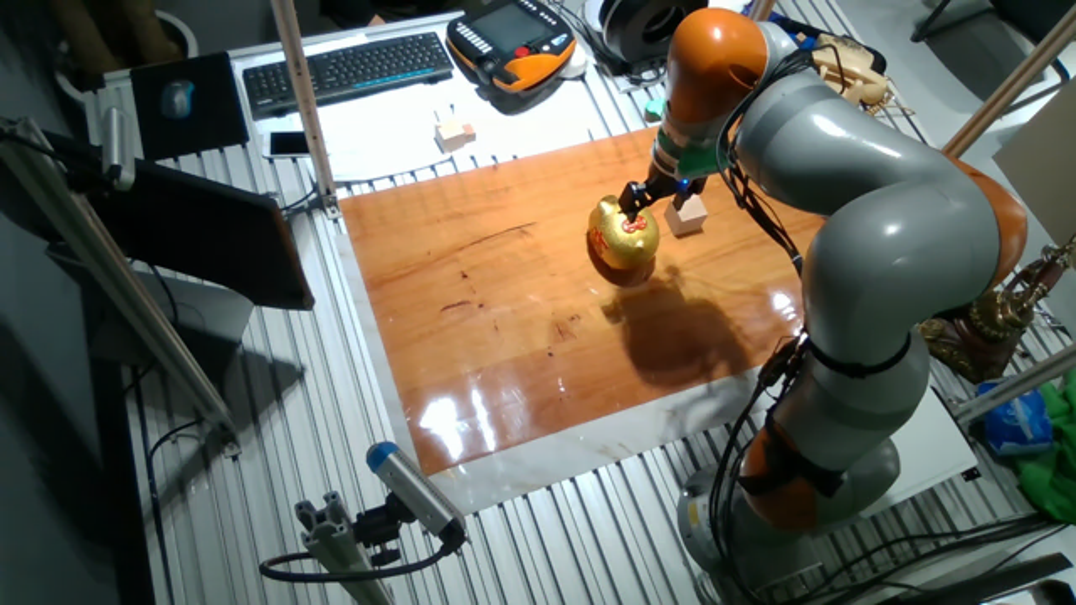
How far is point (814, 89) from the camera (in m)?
0.855
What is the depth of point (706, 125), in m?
1.050
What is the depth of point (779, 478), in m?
0.936
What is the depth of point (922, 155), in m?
0.783
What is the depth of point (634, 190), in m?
1.233
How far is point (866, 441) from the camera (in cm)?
87.0
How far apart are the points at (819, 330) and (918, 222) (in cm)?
14.4
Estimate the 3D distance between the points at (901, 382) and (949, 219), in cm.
19.1
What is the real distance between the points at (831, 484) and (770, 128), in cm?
42.7
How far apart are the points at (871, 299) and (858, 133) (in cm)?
20.6
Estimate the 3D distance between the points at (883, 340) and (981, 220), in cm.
13.9
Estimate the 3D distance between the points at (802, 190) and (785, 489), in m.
0.364
